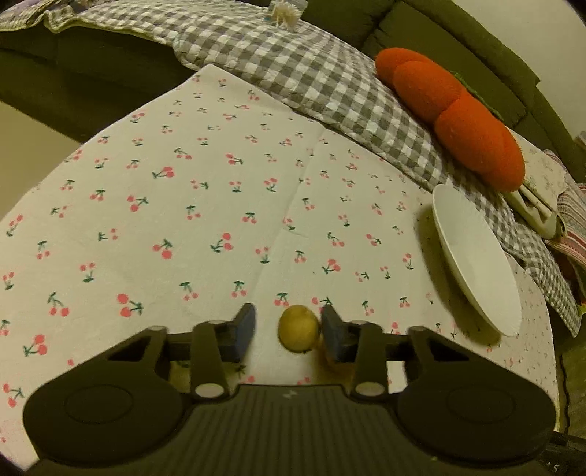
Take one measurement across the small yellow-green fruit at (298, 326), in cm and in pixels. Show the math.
True size ≈ 3.1 cm
Edge pixels: (298, 304), (298, 353)
Size in the image = 353 - 304 = 49 px
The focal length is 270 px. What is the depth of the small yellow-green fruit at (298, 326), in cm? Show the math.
Depth = focal length · true size / size in the image = 270 · 3.1 / 49 = 17.1 cm
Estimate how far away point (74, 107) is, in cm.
41.3
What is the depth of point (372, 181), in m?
0.322
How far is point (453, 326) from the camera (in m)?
0.238
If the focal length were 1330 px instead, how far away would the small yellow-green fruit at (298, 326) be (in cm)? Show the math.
Depth = focal length · true size / size in the image = 1330 · 3.1 / 49 = 84.1 cm
